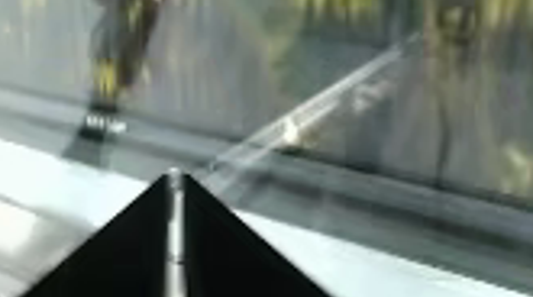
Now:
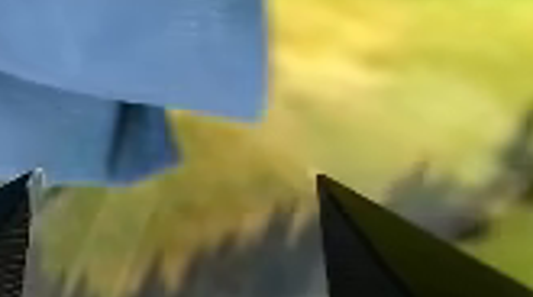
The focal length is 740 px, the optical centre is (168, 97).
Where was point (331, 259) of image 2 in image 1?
on the gripper
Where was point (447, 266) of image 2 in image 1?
on the gripper
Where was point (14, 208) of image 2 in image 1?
on the gripper
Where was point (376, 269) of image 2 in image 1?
on the gripper
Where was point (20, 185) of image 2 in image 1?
on the gripper
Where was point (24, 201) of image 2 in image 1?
on the gripper
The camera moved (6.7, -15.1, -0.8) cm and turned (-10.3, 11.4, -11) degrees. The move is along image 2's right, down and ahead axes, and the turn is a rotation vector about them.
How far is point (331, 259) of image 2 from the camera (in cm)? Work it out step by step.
Same point in image 1: it moves with the camera, so can't triangulate
Depth ≈ 18.7 cm
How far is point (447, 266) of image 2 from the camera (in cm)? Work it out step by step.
Same point in image 1: it moves with the camera, so can't triangulate
Depth ≈ 14.3 cm
